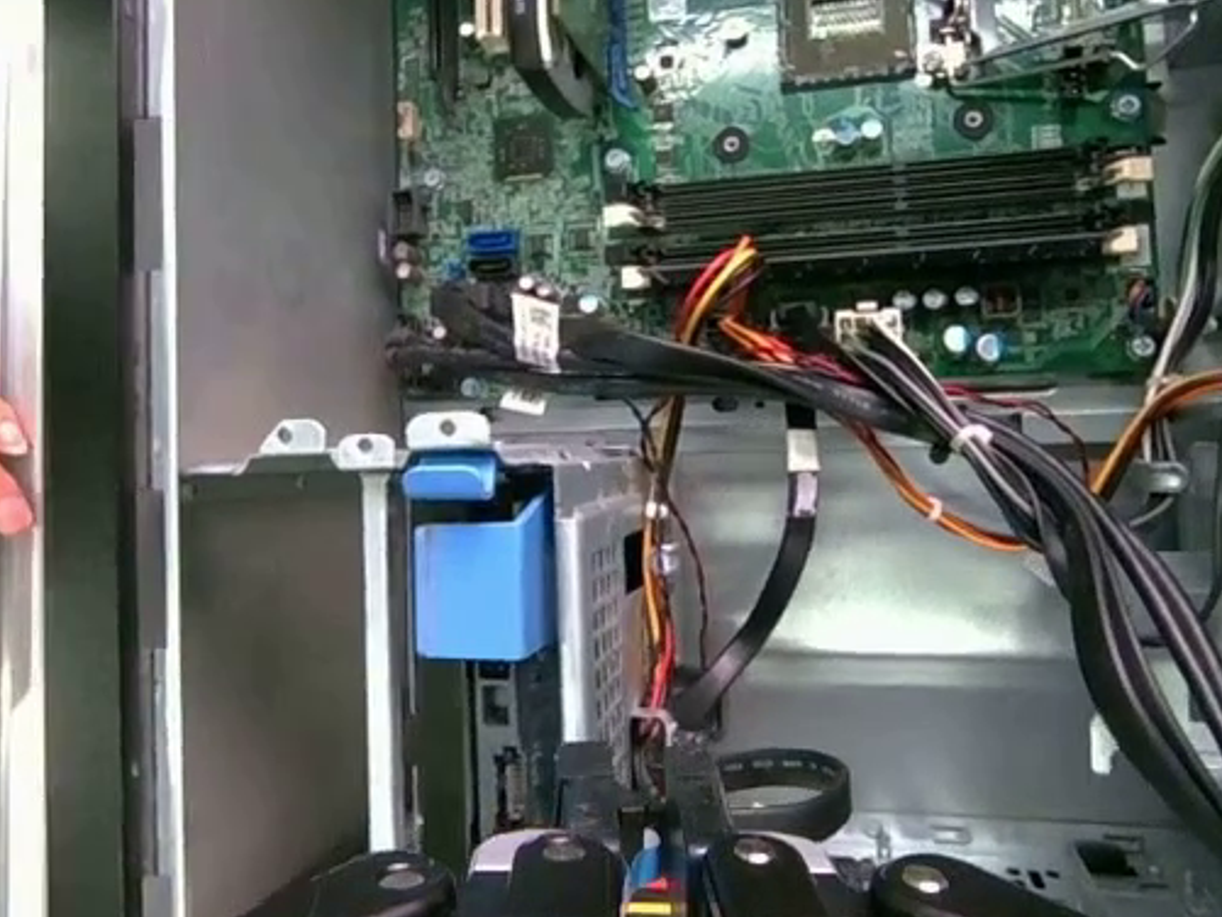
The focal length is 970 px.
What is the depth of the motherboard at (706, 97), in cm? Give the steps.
Physical size ~ 24.5 cm
Edge pixels: (398, 97), (1154, 97)
Size in the image = 1154 - 398 = 756 px
Distance = focal length * physical size / size in the image = 970 * 24.5 / 756 = 31.4 cm
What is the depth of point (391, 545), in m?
0.20
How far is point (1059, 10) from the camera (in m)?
0.29
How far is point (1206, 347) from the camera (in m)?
0.28
